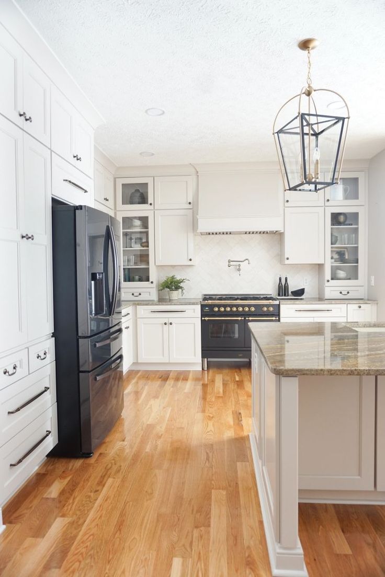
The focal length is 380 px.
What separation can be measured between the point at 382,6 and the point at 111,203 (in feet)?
11.3

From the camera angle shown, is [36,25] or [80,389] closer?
[36,25]

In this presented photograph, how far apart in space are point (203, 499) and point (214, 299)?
2.84 metres

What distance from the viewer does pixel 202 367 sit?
15.5ft

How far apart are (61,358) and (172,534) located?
1261 mm

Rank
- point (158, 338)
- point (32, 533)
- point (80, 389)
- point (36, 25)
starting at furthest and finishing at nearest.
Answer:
point (158, 338) → point (80, 389) → point (36, 25) → point (32, 533)

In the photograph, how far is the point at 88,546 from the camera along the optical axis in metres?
1.65

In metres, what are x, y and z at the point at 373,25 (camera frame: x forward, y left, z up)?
(2.09, -1.00, 1.45)

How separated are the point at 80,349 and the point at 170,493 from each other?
1.03m

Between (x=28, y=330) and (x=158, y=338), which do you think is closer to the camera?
(x=28, y=330)

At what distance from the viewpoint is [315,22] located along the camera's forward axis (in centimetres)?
205

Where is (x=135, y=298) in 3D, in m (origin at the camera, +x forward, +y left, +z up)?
(4.88, 0.73, -0.13)

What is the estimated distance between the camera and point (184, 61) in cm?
242

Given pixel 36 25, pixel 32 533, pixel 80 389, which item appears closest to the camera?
pixel 32 533

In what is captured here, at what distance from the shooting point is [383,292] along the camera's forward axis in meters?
4.23

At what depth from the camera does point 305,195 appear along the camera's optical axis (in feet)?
15.2

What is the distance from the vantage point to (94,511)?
74.9 inches

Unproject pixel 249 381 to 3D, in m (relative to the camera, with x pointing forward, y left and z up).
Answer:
(4.18, -0.63, -1.03)

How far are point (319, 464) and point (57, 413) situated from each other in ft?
5.37

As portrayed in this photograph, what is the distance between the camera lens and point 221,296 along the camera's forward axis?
16.5 feet

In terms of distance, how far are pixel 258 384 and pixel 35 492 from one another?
4.57 feet

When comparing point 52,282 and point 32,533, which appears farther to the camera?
point 52,282

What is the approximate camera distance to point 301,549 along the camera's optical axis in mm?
1483
